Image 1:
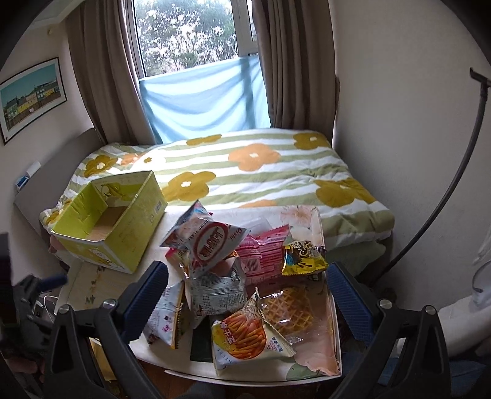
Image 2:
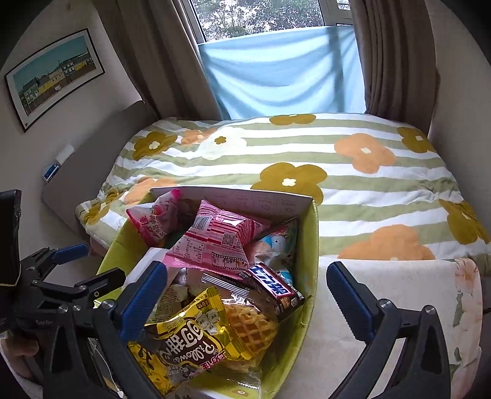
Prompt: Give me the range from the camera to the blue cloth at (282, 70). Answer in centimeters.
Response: 99.9 centimetres, roughly.

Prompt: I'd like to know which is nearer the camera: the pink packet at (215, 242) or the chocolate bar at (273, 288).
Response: The chocolate bar, by the look of it.

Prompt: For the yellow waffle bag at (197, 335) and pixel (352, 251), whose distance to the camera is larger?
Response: Pixel (352, 251), it's more distant.

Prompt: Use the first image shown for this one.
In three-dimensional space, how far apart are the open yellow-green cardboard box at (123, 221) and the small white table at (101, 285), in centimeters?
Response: 19.9 centimetres

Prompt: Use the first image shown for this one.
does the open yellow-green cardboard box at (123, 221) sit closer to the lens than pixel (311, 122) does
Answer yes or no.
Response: yes

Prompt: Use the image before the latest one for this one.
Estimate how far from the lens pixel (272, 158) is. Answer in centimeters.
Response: Maybe 99.2 centimetres.

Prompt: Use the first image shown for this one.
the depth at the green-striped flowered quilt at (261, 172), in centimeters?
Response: Roughly 91.6 centimetres.

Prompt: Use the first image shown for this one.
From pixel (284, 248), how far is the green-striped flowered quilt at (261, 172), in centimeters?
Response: Approximately 65.4 centimetres.

